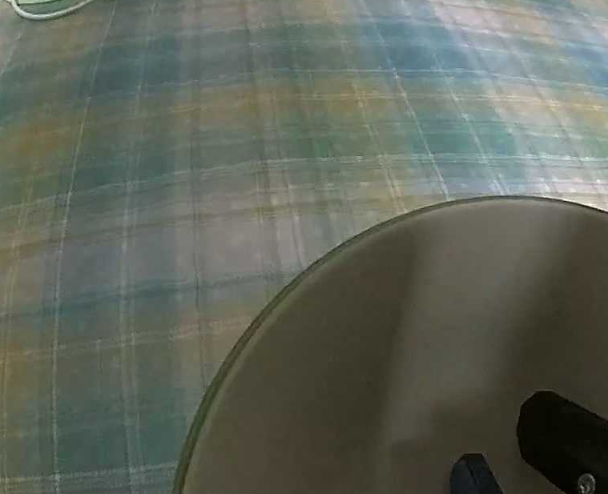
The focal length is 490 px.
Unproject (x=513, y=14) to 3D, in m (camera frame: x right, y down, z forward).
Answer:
(0.162, -0.195, 0.342)

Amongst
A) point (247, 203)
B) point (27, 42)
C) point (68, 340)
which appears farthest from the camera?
point (27, 42)

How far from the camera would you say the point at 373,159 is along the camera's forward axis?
9.23 inches

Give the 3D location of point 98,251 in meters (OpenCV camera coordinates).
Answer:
(-0.088, 0.000, 0.199)

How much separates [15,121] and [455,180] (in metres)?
0.245

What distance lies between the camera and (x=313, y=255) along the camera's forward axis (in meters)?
0.202

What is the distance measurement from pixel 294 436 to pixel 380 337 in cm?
2.6

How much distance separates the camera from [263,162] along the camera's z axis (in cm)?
23.0

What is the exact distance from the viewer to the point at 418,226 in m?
0.089

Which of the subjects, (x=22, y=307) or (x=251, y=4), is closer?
(x=22, y=307)

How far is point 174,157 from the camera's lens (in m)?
0.230

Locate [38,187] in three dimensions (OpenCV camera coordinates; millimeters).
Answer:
(-131, -34, 219)

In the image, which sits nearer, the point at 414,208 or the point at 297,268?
the point at 297,268

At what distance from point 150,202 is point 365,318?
0.494 ft

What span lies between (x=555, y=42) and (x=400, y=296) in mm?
338

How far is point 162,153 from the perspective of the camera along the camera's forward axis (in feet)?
0.758

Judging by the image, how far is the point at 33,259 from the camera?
19.6 cm

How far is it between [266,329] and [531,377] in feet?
0.242

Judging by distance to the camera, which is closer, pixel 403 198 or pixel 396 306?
pixel 396 306

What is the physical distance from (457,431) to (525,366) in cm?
2.4

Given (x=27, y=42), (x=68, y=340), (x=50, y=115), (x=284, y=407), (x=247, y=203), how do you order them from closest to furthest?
(x=284, y=407)
(x=68, y=340)
(x=247, y=203)
(x=50, y=115)
(x=27, y=42)

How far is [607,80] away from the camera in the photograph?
0.306 m

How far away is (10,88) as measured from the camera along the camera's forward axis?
26.4cm
